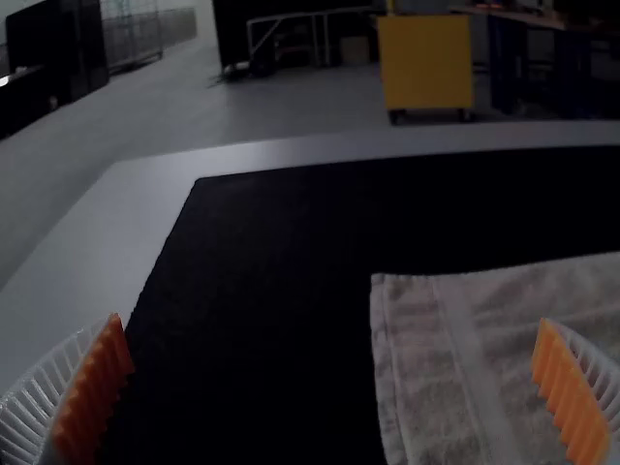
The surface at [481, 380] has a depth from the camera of 39 cm.
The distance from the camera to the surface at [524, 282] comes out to 51 cm.
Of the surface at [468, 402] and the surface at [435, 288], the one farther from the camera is the surface at [435, 288].
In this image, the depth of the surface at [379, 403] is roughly 38 cm.
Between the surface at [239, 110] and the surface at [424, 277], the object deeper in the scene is the surface at [239, 110].
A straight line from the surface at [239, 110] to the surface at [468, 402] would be 476 cm long.
